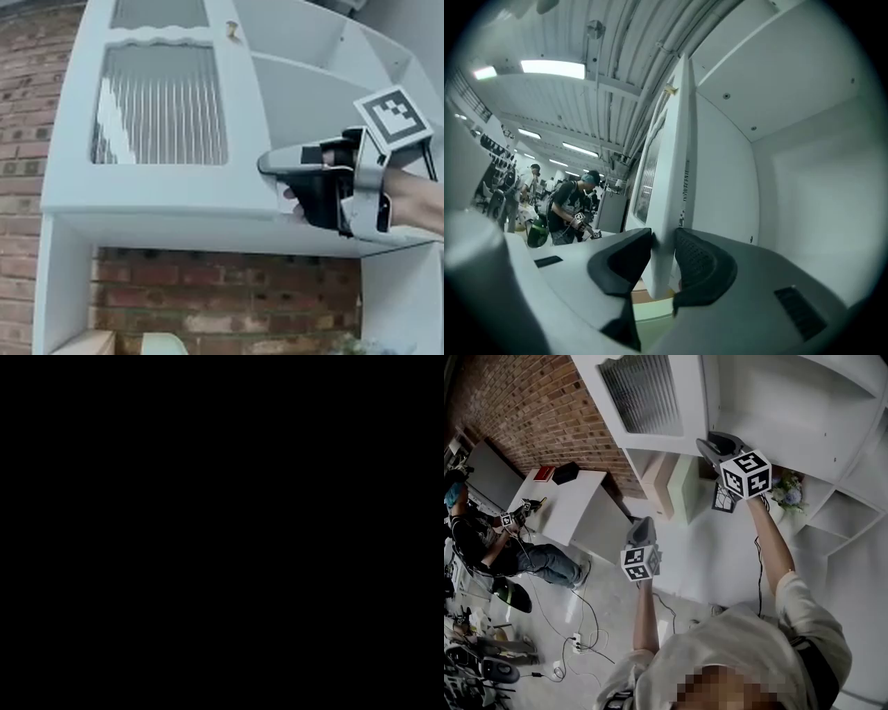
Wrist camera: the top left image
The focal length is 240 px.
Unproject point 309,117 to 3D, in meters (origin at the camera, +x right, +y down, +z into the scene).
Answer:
(0.222, -0.155, 0.650)

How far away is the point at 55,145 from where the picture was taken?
0.915ft

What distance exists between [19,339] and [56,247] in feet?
1.346

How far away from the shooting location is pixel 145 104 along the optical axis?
0.351 metres

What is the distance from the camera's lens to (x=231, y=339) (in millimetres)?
518

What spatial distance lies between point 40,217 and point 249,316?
0.612 meters

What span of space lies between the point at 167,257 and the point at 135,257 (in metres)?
0.080

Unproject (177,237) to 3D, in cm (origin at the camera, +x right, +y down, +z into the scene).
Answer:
(-7.8, 10.8, 42.7)

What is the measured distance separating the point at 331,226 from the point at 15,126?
856mm

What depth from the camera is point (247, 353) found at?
514 mm

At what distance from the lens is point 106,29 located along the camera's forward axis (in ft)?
1.329

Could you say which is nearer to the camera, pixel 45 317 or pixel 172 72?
pixel 45 317

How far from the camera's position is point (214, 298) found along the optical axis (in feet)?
1.802

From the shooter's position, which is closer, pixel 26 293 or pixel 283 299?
pixel 26 293

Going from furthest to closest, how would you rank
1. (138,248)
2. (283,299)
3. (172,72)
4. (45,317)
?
(283,299) > (138,248) > (172,72) > (45,317)

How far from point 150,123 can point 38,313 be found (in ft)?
0.968

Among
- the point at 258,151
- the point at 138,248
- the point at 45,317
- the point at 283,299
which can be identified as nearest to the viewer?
the point at 45,317

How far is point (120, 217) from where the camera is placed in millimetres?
294

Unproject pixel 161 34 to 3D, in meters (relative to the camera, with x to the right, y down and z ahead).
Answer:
(-0.091, -0.262, 0.422)

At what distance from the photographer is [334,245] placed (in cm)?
54.4

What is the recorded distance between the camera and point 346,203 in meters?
0.268

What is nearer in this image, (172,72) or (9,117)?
(172,72)

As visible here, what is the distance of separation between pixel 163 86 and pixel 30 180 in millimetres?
480
